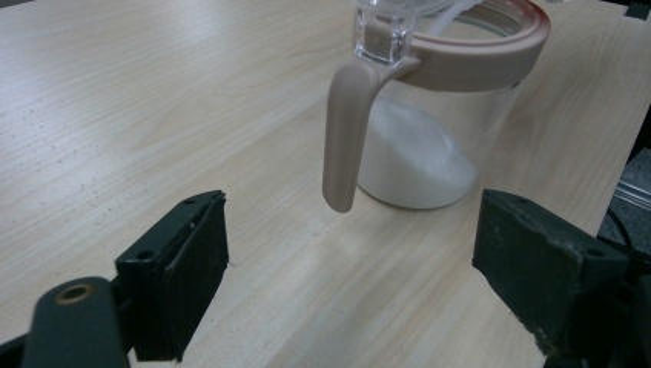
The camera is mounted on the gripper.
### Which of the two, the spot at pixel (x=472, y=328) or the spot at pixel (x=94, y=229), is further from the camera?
The spot at pixel (x=94, y=229)

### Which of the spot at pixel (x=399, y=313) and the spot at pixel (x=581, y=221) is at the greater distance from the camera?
The spot at pixel (x=581, y=221)

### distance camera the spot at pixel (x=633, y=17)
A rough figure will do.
About 389 mm

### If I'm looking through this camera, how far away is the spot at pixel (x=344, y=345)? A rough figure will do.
About 141 mm

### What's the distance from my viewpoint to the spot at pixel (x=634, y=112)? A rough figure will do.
About 261 mm

